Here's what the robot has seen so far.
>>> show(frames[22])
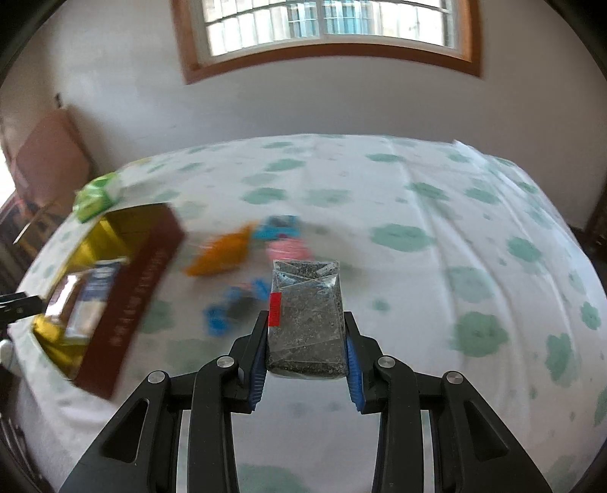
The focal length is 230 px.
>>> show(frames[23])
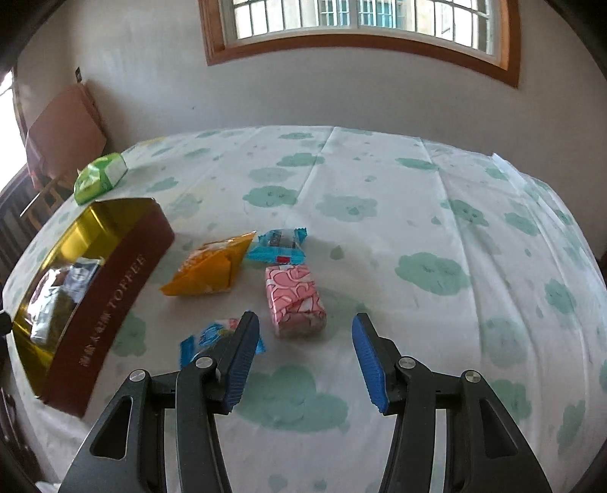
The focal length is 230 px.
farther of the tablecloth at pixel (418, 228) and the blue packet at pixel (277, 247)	tablecloth
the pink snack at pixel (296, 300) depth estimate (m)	0.14
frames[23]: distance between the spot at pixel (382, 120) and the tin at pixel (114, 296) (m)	1.12
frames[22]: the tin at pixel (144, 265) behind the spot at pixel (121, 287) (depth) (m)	0.04
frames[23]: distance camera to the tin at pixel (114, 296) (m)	0.15
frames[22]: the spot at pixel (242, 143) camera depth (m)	0.52
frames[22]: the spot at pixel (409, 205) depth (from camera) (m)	0.28
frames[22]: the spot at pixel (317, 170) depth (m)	0.37
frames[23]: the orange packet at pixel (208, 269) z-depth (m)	0.16
